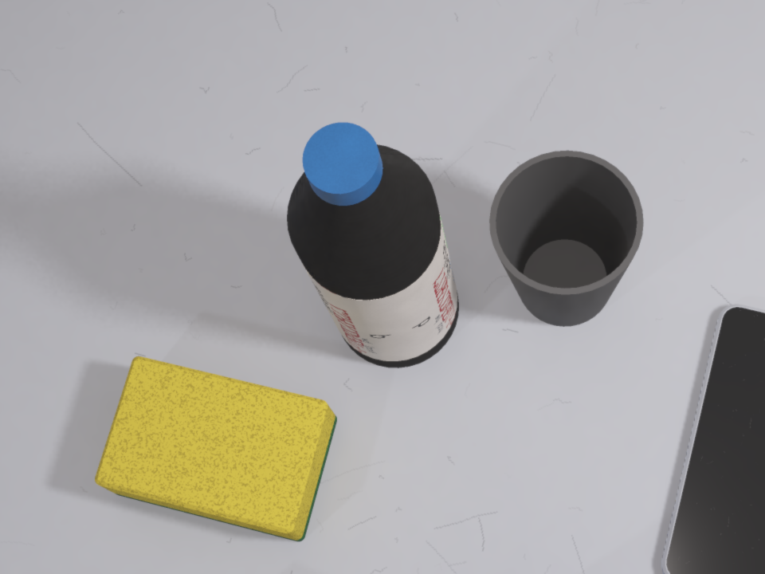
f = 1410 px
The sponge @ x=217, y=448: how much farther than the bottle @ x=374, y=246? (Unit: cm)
11.6 centimeters
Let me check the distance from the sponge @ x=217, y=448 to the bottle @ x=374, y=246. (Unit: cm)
16.9 centimeters
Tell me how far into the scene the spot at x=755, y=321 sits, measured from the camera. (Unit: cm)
71.0 centimeters
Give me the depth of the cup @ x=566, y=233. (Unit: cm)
73.3 centimeters
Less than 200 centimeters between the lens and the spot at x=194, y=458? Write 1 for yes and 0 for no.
1
